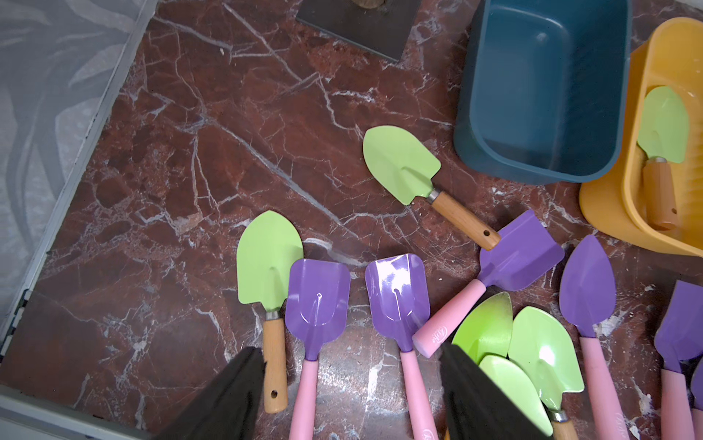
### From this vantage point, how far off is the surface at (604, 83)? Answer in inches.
11 in

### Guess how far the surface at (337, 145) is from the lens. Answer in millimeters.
308 mm

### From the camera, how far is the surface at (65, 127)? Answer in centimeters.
32 cm

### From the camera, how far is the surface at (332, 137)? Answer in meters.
0.31 m

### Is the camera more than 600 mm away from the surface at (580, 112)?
no

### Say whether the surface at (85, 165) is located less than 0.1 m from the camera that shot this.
no

